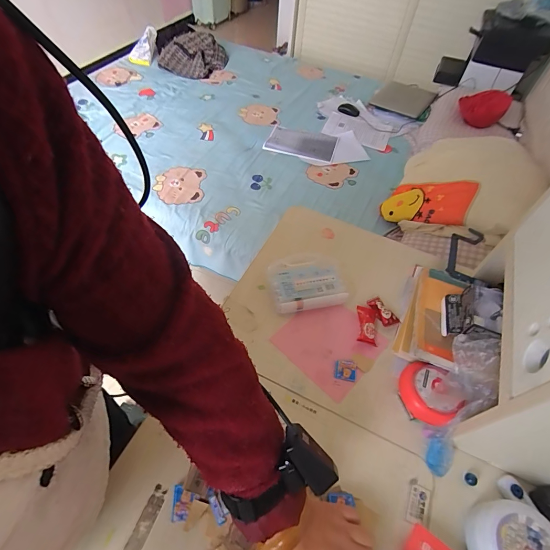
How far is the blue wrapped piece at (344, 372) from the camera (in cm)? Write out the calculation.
Edge pixels: (333, 371), (357, 371)
True size: about 3.8 cm
Apparent size = 357 - 333 = 24 px
Focal length: about 330 px
Depth = focal length * true size / apparent size = 330 * 3.8 / 24 = 52.2 cm
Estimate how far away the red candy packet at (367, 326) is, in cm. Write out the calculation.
Edge pixels: (365, 306), (367, 344)
True size: about 6.5 cm
Apparent size = sqrt((367 - 365)^2 + (344 - 306)^2) = 38 px
Depth = focal length * true size / apparent size = 330 * 6.5 / 38 = 56.4 cm
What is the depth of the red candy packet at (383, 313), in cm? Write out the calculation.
Edge pixels: (370, 298), (394, 325)
True size: about 6.4 cm
Apparent size = sqrt((394 - 370)^2 + (325 - 298)^2) = 36 px
Depth = focal length * true size / apparent size = 330 * 6.4 / 36 = 58.7 cm
